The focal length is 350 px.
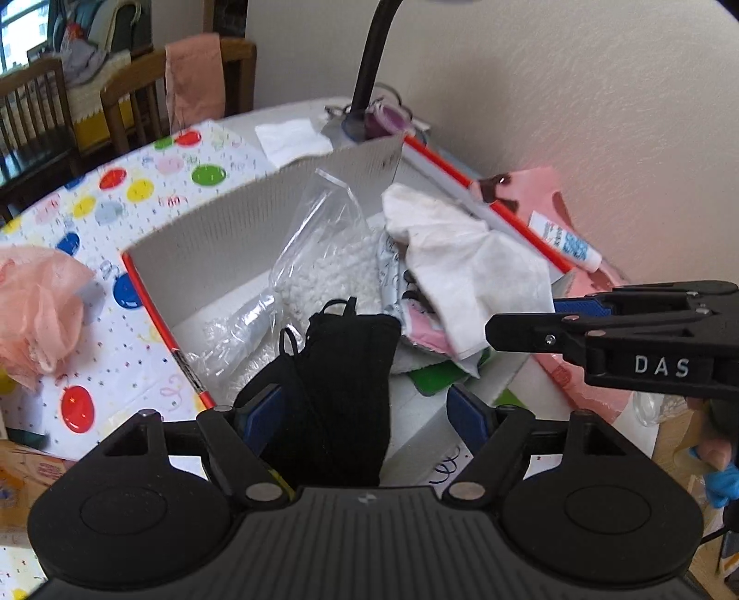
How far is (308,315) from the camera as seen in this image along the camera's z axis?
0.25m

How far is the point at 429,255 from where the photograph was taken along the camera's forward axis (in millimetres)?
221

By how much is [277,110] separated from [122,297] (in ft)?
1.32

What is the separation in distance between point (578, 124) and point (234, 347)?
0.53 meters

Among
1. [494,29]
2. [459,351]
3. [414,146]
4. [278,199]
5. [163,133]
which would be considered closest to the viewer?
[459,351]

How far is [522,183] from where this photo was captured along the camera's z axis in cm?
43.4

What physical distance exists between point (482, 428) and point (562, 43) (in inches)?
20.61

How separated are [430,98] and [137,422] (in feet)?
2.10

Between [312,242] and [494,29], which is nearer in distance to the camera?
[312,242]

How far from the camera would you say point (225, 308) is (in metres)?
0.29

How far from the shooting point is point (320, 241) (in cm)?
27.0

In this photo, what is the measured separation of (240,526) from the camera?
1.87 inches

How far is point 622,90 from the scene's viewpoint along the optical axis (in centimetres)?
30.2

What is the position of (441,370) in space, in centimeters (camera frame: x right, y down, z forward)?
(6.1, 5.1, 27.4)

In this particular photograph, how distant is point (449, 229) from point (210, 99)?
863 mm

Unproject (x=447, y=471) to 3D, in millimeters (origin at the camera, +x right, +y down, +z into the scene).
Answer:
(66, 134, 255)

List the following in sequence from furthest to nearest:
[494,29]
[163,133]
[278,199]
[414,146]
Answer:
[163,133] → [494,29] → [414,146] → [278,199]

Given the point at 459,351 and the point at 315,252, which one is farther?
the point at 315,252

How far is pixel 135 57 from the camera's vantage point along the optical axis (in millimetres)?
1062

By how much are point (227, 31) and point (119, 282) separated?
3205 millimetres

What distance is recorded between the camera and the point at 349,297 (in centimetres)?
25.4

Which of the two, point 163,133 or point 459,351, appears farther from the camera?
point 163,133

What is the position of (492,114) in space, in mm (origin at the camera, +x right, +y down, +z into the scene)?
(206, -316, 476)
